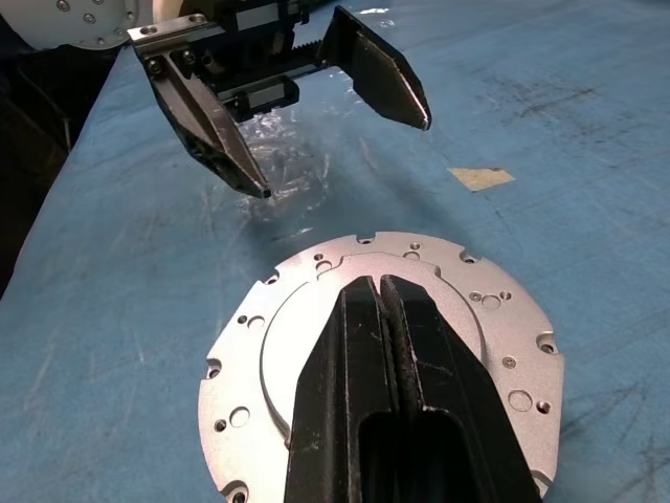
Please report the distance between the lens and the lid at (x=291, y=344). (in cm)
Approx. 11 cm.
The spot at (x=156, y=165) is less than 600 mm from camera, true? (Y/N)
Y.
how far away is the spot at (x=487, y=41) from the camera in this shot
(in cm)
Approx. 39 cm.
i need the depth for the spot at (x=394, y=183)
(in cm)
Approx. 24 cm.
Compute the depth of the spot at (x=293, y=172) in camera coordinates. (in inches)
Approx. 11 in.
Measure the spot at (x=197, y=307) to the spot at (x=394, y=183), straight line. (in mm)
Approx. 127 mm.
